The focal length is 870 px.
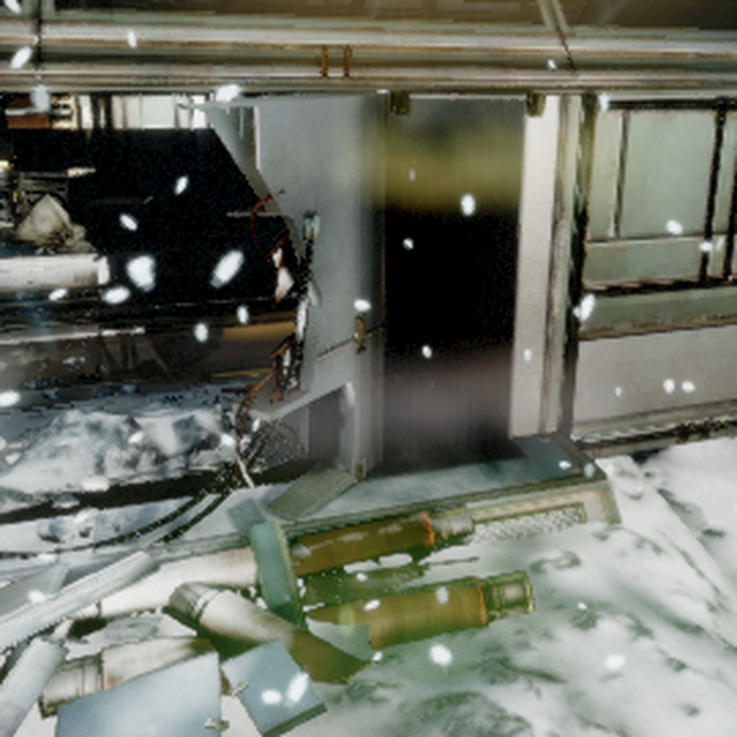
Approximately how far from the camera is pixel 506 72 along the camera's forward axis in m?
6.02

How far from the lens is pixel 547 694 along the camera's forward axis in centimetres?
435

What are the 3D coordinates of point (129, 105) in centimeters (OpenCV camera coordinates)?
(-348, -396, 1302)

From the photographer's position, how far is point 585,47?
20.6ft

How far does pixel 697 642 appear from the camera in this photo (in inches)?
190

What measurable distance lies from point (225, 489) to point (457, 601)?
1.65m

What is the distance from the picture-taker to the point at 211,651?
196 inches

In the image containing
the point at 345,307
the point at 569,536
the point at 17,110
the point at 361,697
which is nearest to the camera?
the point at 361,697

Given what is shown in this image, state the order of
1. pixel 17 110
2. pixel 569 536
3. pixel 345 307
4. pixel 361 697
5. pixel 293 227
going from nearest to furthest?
pixel 361 697
pixel 293 227
pixel 345 307
pixel 569 536
pixel 17 110

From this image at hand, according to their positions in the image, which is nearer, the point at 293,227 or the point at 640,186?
the point at 293,227

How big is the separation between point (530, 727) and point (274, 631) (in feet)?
5.02

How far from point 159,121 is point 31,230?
2.42m

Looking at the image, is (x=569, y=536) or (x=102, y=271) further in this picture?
(x=102, y=271)

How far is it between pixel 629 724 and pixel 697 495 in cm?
285

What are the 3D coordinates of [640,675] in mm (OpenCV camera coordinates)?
(1422, 1561, 4592)

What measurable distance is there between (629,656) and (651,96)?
3.75 meters

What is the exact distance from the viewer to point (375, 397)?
6.30 m

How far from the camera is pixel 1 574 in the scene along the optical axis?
550cm

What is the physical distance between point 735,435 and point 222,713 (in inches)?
188

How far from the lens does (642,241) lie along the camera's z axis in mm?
6403

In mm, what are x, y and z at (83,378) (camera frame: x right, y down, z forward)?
(-2830, 35, 9267)

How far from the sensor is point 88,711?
4.70 metres

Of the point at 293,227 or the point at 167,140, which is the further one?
the point at 167,140
